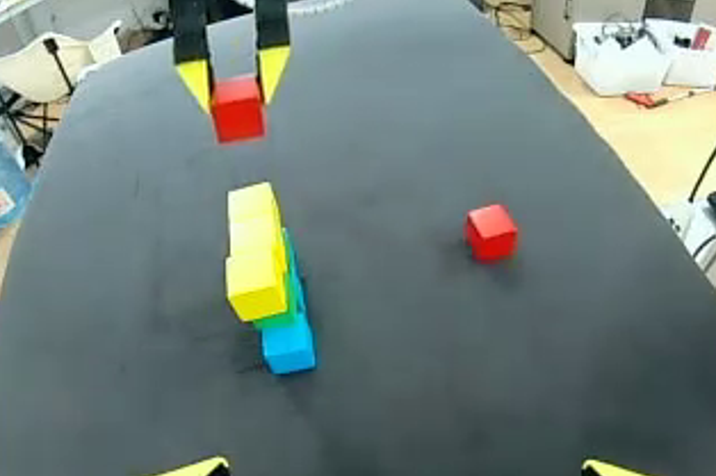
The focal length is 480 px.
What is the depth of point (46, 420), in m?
0.315
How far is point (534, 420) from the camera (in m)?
0.309
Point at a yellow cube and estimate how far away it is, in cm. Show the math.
Pixel: (251, 272)
Edge pixels: (254, 251), (258, 316)
Apparent size = sqrt((258 - 254)^2 + (316 - 251)^2) = 65 px
Real size: about 4.0 cm
Depth = focal length * real size / apparent size = 480 * 4.0 / 65 = 29.5 cm
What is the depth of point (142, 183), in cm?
46.9
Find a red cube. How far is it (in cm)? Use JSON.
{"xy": [236, 105], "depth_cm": 26.0}
